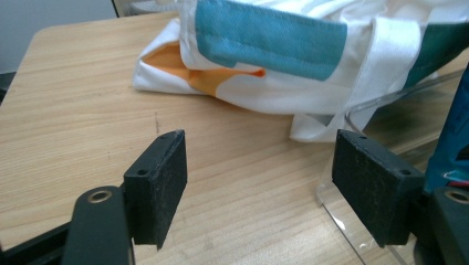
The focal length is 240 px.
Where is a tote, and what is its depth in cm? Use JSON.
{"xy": [300, 57], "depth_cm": 13.9}
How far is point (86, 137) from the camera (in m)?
0.22
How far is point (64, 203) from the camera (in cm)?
17.4
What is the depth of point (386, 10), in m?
0.31
